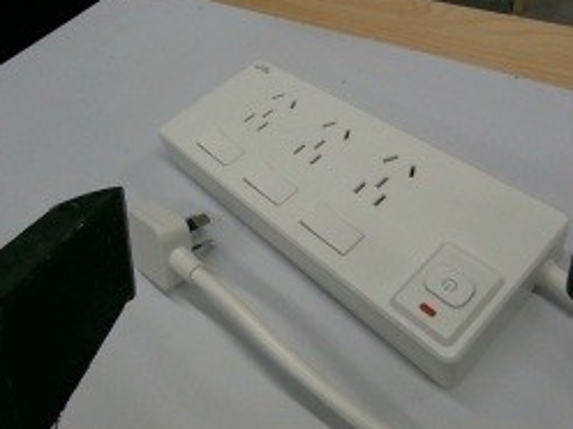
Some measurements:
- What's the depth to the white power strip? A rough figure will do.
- 216 millimetres
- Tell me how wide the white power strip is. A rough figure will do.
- 87 millimetres
